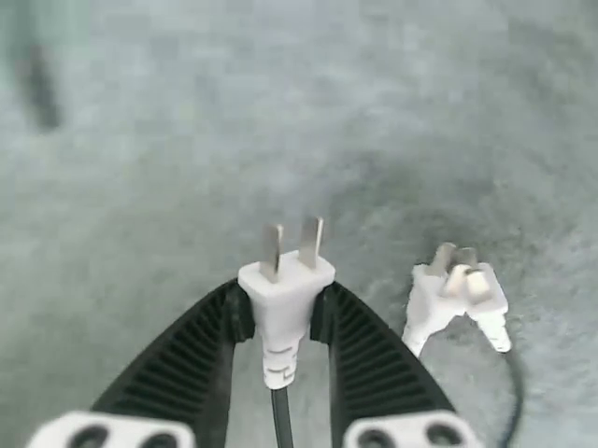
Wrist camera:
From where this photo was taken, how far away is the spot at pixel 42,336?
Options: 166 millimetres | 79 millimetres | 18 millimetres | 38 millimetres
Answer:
166 millimetres
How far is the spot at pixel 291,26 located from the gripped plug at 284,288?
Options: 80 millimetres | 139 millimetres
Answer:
80 millimetres
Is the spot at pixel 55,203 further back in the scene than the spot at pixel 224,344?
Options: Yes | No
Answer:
Yes
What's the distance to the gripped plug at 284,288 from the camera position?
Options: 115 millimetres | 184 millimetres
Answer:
115 millimetres
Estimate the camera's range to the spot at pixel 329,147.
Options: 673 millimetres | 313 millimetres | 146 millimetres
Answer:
146 millimetres
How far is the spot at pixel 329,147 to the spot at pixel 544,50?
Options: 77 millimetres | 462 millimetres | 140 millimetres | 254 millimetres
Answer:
77 millimetres
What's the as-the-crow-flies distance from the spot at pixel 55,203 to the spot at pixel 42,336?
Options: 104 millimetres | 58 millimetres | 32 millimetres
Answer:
58 millimetres
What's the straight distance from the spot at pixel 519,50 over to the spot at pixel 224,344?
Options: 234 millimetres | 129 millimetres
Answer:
129 millimetres
